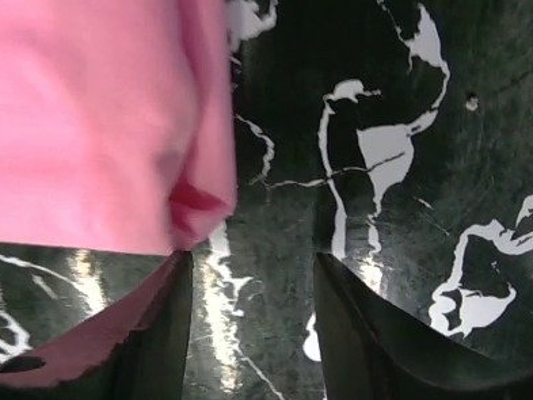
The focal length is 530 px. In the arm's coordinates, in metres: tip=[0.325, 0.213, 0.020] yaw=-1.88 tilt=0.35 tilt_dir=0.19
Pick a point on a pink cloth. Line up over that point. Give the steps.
Pink cloth: at (25, 88)
Spot straight below the gripper: (257, 245)
Offset right in the picture ~ -0.047 m
Offset up in the picture ~ 0.054 m
Picture right, in the arm's axes = (cos(yaw), sin(yaw)) = (cos(-1.88), sin(-1.88)) = (-0.304, -0.953)
Picture up, in the arm's axes = (-sin(yaw), cos(yaw)) = (0.953, -0.304)
Move = offset right * picture right + offset up * picture up = -0.047 * (-0.304, -0.953) + 0.054 * (0.953, -0.304) = (0.066, 0.028) m
New position = tip + move = (0.325, 0.213) + (0.066, 0.028) = (0.391, 0.241) m
Distance to move = sqrt(0.066**2 + 0.028**2) = 0.072 m
Already lined up (within 0.02 m)? 0.072 >= 0.02, so no
